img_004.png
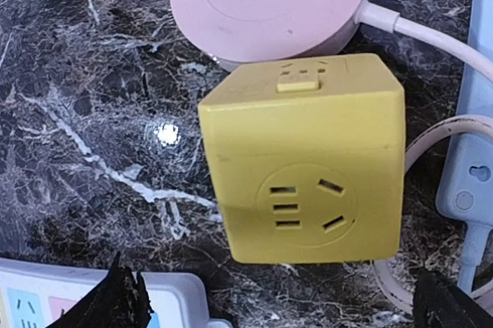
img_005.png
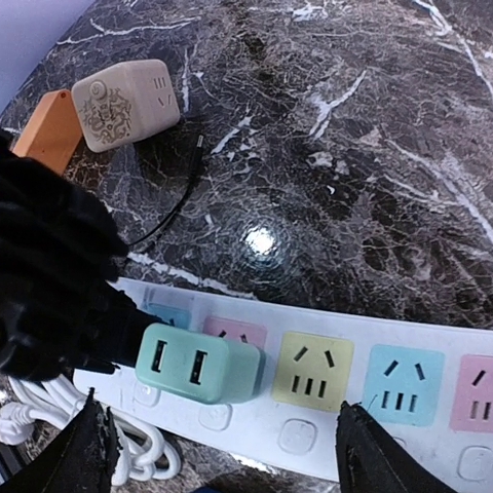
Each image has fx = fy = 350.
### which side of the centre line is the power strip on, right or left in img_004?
left

